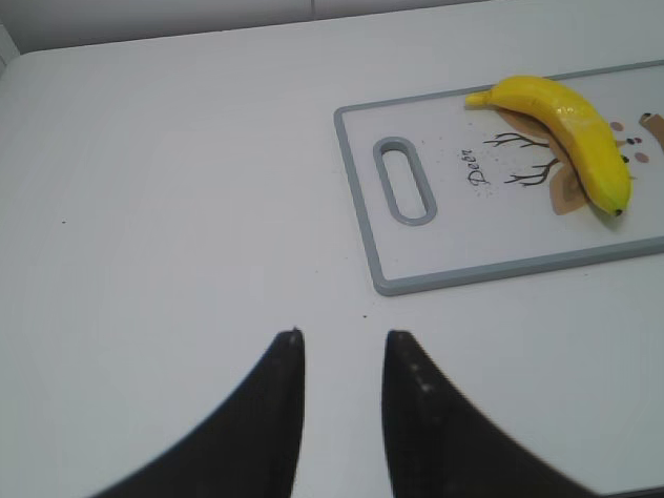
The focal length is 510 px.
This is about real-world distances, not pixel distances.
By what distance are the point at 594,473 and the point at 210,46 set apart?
582 millimetres

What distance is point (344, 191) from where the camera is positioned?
46.5cm

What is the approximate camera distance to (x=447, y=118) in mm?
507

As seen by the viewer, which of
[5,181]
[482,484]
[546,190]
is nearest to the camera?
[482,484]

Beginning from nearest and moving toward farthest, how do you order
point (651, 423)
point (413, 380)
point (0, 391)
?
point (413, 380) < point (651, 423) < point (0, 391)

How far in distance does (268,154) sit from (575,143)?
27.7 centimetres

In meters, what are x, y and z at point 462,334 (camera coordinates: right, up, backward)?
(0.094, -0.061, -0.372)

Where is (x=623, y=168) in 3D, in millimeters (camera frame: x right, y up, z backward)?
(232, 64, -412)

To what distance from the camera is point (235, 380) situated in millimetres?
363

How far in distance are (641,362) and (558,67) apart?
0.338 meters

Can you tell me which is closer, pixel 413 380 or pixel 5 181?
pixel 413 380

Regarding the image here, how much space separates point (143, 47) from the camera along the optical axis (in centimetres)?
64.0

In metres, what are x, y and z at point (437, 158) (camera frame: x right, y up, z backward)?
(0.098, 0.084, -0.475)

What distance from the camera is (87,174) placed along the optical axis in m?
0.503

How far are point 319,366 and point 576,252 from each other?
8.50 inches

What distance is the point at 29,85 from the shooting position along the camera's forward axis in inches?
23.83

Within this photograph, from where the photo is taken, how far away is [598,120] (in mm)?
443

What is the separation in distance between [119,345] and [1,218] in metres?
0.197

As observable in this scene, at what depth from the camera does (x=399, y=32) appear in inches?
24.32

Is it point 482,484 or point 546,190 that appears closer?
point 482,484

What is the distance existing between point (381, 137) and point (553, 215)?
0.566 feet

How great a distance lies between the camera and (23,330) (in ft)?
1.316

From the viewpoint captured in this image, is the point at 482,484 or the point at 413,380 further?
the point at 413,380
